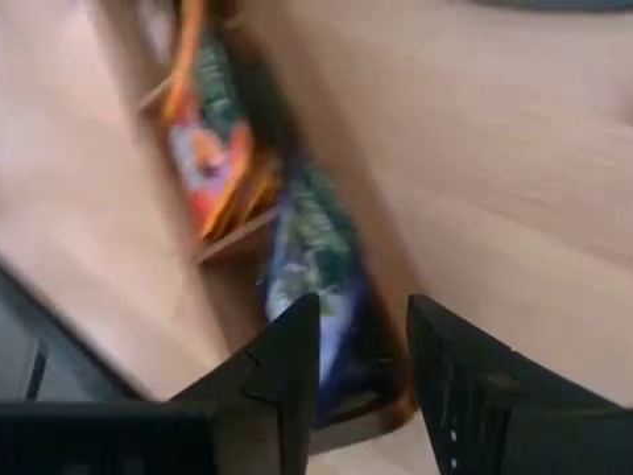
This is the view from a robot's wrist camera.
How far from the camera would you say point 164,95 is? Point 164,95 has a depth from the camera of 191 mm.
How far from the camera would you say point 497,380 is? Point 497,380 has a depth from the camera of 63 mm.
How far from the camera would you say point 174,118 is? Point 174,118 has a depth from the camera of 185 mm.
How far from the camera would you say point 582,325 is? Point 582,325 has a depth from the camera of 158 mm.
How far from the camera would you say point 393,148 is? Point 393,148 has a depth from the camera of 191 mm.
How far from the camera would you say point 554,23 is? Point 554,23 has a depth from the camera of 158 mm.
